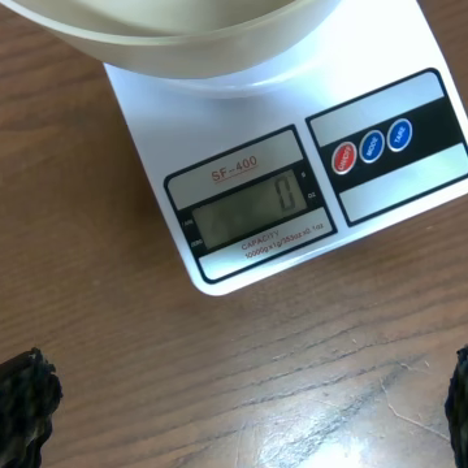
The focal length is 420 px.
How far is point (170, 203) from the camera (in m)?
0.198
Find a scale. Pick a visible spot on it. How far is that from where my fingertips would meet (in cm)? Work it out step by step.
Where the fingertips would meet: at (251, 383), depth ≈ 9.5 cm
Scale: at (306, 148), depth ≈ 19.8 cm
Ahead = object depth - fingertip depth = 19.8 - 9.5 = 10.3 cm
Right of the fingertips ≈ 2.5 cm
Down from the fingertips ≈ -7.4 cm
Distance = √(ahead² + right² + down²) = √(10.3² + 2.5² + (-7.4)²) = 12.9 cm
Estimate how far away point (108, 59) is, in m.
0.140
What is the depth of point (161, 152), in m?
0.198
